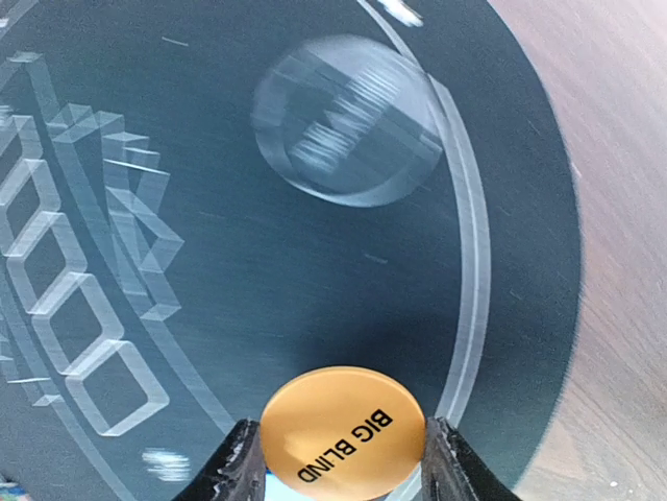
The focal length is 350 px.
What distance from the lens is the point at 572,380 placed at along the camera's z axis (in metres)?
0.12

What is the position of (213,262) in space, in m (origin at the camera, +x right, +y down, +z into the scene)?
(-0.048, 0.006, 0.131)

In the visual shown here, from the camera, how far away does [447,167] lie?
0.417 ft

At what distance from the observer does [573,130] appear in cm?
12.7

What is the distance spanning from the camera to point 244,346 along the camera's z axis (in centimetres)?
13.0

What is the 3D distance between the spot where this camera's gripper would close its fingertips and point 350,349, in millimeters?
40

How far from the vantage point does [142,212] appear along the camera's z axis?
0.13 m

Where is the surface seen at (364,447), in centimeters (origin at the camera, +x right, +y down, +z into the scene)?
(0.7, 5.2, 8.3)

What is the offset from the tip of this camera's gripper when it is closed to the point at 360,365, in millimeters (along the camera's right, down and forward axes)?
(7, -10, 36)

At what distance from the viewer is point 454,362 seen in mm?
126

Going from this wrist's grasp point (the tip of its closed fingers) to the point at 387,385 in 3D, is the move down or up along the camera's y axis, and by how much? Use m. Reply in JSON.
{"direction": "up", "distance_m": 0.019}

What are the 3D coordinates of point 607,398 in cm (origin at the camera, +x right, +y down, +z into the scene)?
(12.8, 7.2, 12.4)

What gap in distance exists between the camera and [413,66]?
128 mm

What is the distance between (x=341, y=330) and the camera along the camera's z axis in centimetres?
12.9

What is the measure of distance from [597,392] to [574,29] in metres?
0.18

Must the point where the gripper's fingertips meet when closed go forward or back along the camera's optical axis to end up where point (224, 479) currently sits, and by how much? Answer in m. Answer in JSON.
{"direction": "back", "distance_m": 0.031}

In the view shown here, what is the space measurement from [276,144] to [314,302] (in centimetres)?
6.1

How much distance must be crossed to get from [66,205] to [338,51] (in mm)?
145

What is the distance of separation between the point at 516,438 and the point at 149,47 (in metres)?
0.24

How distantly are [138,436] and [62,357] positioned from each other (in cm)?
5.6

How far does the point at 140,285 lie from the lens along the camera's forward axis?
0.436 ft

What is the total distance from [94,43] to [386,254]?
0.19 meters
